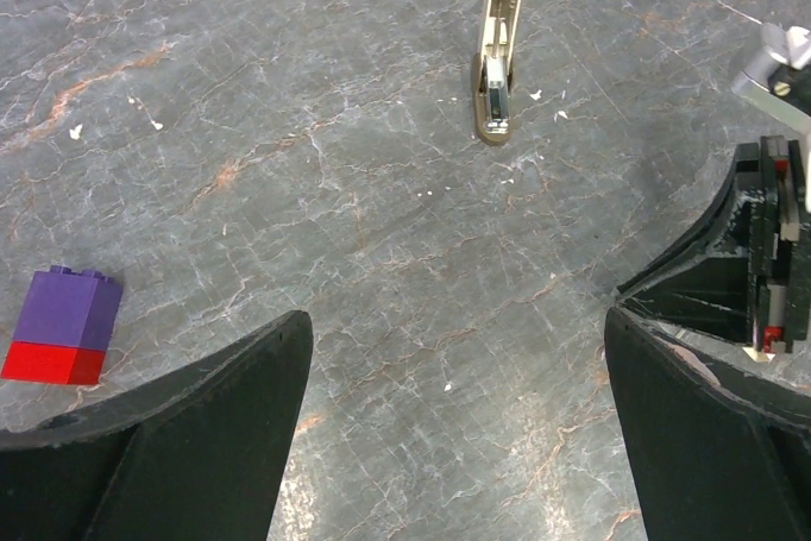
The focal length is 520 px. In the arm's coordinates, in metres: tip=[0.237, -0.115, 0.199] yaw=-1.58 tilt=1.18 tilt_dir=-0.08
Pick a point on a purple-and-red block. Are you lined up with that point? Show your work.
Purple-and-red block: pixel (63, 329)
Going straight down, the gripper lands at: (408, 369)
Error right in the image ≈ -0.184 m
Error up in the image ≈ 0.017 m
Image right, in the arm's axes = (cos(yaw), sin(yaw)) = (cos(-1.58), sin(-1.58)) = (-0.009, -1.000)
Image up, in the arm's axes = (-sin(yaw), cos(yaw)) = (1.000, -0.009)
Move = error right × image right + error up × image up = -0.184 × (-0.009, -1.000) + 0.017 × (1.000, -0.009) = (0.019, 0.184) m
Target = tip + move = (0.237, -0.115) + (0.019, 0.184) = (0.256, 0.069) m
Distance to move = √(0.019² + 0.184²) = 0.185 m
Lined up (within 0.02 m)? 0.185 ≥ 0.02, so no
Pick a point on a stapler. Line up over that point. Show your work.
Stapler: pixel (501, 5)
Going straight down, the gripper lands at: (408, 369)
Error right in the image ≈ 0.053 m
Error up in the image ≈ 0.234 m
Image right, in the arm's axes = (cos(yaw), sin(yaw)) = (cos(-1.58), sin(-1.58)) = (-0.009, -1.000)
Image up, in the arm's axes = (-sin(yaw), cos(yaw)) = (1.000, -0.009)
Move = error right × image right + error up × image up = 0.053 × (-0.009, -1.000) + 0.234 × (1.000, -0.009) = (0.234, -0.055) m
Target = tip + move = (0.237, -0.115) + (0.234, -0.055) = (0.471, -0.170) m
Distance to move = √(0.234² + (-0.055)²) = 0.240 m
Lined up already (within 0.02 m)? 0.240 ≥ 0.02, so no
